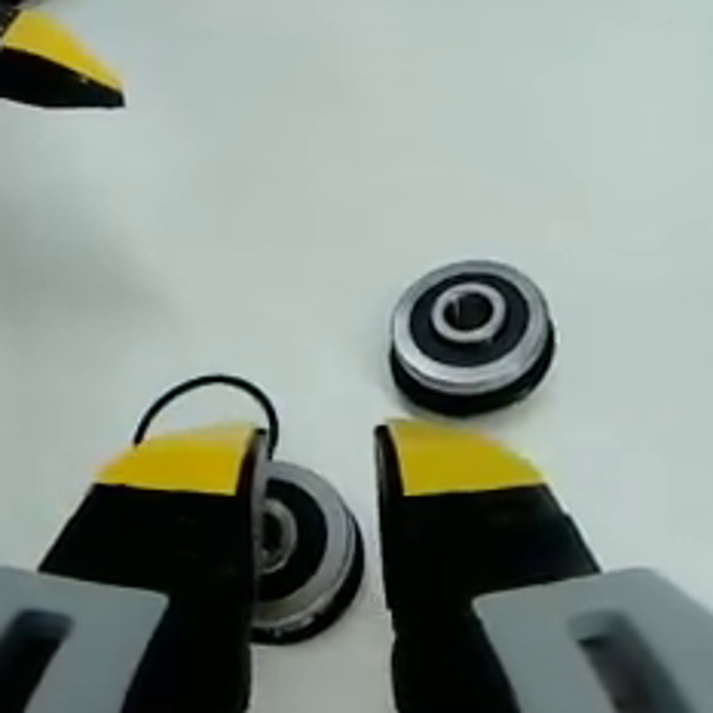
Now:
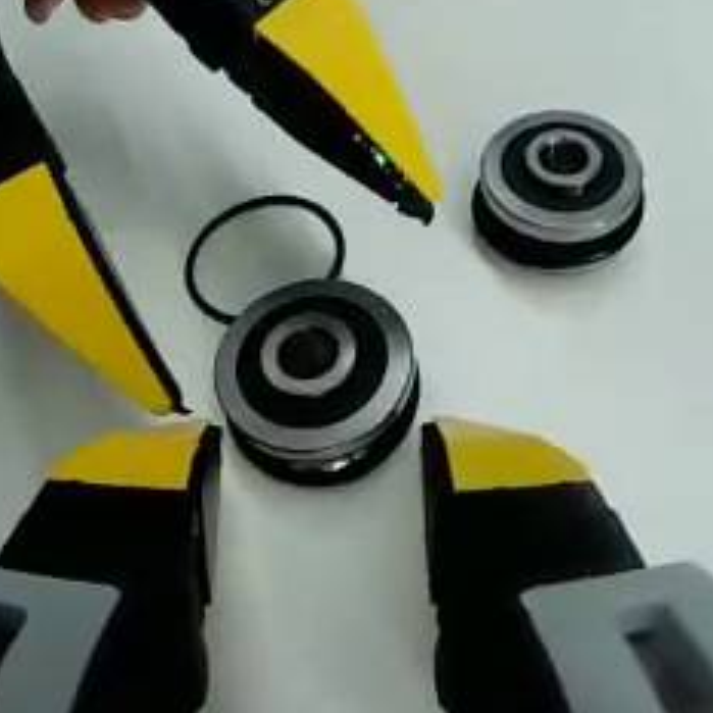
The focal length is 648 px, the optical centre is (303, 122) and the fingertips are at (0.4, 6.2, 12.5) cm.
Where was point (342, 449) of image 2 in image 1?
[299, 613]
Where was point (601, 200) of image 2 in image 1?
[511, 346]
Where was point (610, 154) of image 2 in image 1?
[513, 298]
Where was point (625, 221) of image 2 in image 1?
[537, 359]
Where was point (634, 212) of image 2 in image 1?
[545, 347]
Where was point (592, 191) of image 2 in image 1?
[500, 339]
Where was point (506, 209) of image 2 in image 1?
[421, 373]
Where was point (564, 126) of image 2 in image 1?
[466, 279]
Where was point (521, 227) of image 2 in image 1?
[438, 387]
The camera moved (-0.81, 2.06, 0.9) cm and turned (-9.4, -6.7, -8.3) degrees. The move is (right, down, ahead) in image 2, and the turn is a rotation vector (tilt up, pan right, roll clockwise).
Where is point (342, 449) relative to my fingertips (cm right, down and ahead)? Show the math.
In image 1: (299, 613)
Lens distortion: too large to triangulate
Depth by eye ~ 10.9 cm
Right of the camera ~ 0.7 cm
Down from the camera ~ 6.1 cm
From the fingertips = (right, down, depth) - fingertips = (0.7, 6.1, 10.9) - (0.4, 6.2, 12.5) = (0.3, -0.1, -1.6) cm
Between the fingers? yes
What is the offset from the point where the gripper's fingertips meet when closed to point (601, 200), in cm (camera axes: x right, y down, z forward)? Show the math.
In image 1: (511, 346)
Lens distortion: too large to triangulate
Depth by eye ~ 13.6 cm
Right of the camera ~ 6.8 cm
Down from the camera ~ 1.8 cm
From the fingertips = (right, down, depth) - fingertips = (6.8, 1.8, 13.6) - (0.4, 6.2, 12.5) = (6.4, -4.4, 1.1) cm
Between the fingers? no
